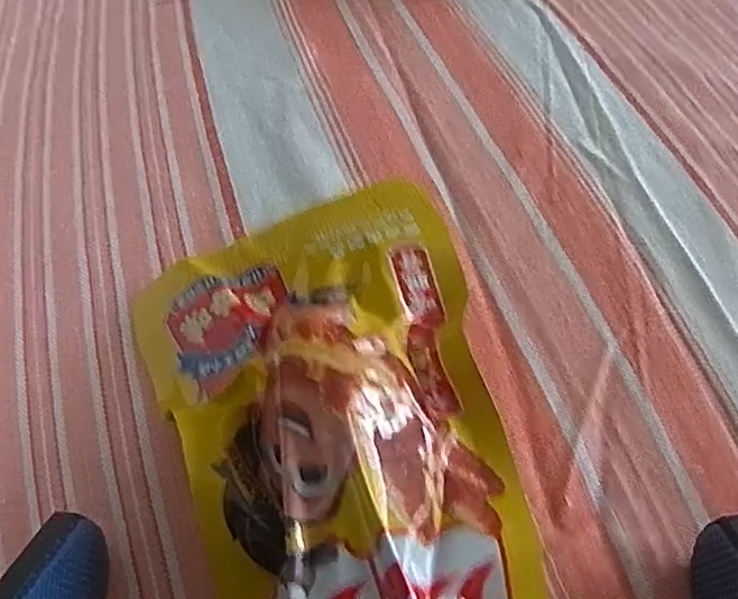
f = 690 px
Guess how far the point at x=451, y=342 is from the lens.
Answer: 4.6 in.
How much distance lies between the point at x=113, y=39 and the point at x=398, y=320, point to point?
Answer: 5.7 in.
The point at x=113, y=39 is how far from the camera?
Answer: 7.7 in.
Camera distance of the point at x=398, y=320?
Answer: 4.6 in.
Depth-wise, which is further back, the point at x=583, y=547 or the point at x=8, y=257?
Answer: The point at x=8, y=257.
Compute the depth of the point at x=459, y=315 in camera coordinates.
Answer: 4.7 in.
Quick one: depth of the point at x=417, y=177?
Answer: 6.2 in.
